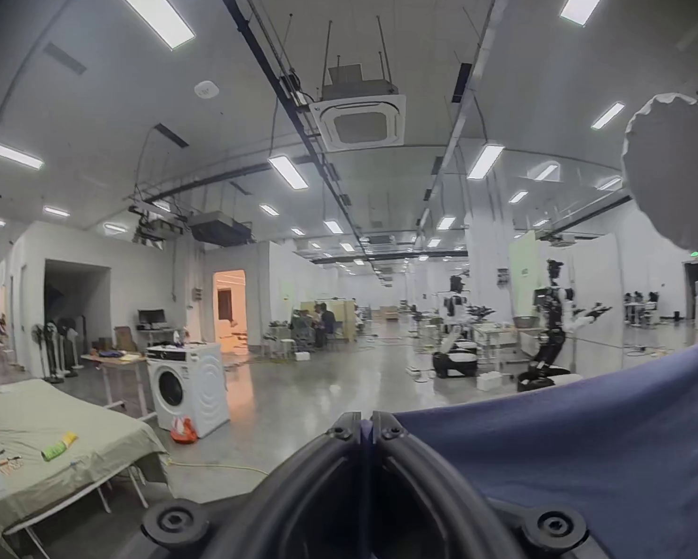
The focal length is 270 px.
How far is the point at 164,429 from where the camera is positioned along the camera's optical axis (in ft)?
6.69

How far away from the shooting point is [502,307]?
5.51m

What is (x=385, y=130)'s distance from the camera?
9.943 feet

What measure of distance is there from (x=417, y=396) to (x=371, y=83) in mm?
3853

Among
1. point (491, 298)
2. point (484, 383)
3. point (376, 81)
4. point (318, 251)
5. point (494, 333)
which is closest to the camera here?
point (376, 81)

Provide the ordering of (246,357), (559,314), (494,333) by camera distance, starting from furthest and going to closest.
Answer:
(246,357), (494,333), (559,314)

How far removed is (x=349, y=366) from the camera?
16.680ft

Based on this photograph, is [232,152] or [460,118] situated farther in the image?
[232,152]

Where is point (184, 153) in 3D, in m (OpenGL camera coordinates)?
(-4.347, 3.380, -5.788)

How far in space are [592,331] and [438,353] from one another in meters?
2.29

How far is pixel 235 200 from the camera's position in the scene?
781.4 centimetres

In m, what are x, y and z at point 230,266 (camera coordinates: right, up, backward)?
(-3.506, 0.435, -7.443)

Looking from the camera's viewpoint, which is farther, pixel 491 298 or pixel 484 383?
pixel 491 298

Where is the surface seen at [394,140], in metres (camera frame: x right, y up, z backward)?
(0.576, 1.866, -3.246)

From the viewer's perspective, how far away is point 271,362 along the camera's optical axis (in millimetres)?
5777

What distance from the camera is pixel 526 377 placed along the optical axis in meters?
2.25

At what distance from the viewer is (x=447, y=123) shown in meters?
5.37

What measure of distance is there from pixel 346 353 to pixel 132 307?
5801 millimetres

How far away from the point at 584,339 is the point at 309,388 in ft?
13.01

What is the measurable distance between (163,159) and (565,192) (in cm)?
1246.4

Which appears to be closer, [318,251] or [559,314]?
[559,314]

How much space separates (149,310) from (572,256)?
8.92m

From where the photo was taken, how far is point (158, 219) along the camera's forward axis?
5960 mm
